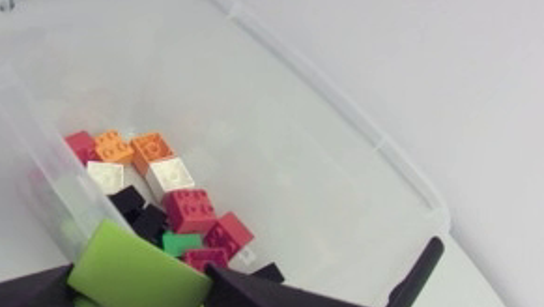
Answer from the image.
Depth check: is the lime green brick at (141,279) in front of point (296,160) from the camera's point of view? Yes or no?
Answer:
yes
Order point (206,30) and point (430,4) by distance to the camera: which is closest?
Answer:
point (206,30)
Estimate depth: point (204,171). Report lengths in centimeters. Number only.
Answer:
37.4
